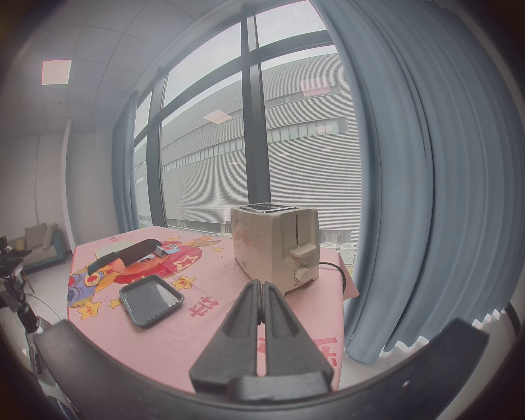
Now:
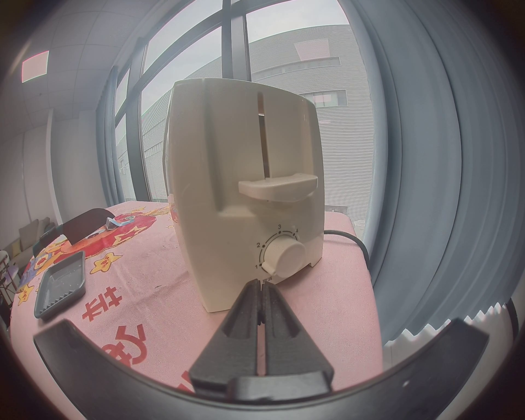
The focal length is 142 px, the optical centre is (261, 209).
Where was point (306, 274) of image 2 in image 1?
[310, 285]
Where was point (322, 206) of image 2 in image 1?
[318, 253]
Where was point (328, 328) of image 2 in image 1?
[320, 302]
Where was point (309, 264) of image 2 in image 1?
[312, 279]
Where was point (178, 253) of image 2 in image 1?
[239, 275]
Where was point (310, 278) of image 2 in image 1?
[313, 285]
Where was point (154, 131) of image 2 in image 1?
[175, 161]
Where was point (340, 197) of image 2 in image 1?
[337, 231]
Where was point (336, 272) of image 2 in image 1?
[325, 283]
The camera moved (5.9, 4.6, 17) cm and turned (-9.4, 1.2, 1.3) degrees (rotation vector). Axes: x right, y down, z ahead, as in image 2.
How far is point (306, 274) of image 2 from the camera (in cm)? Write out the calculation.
Match in image 1: (310, 285)
Lens distortion: too large to triangulate
Estimated depth: about 13.1 cm
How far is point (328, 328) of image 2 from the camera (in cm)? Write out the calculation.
Match in image 1: (320, 302)
Lens distortion: too large to triangulate
Estimated depth: about 7.5 cm
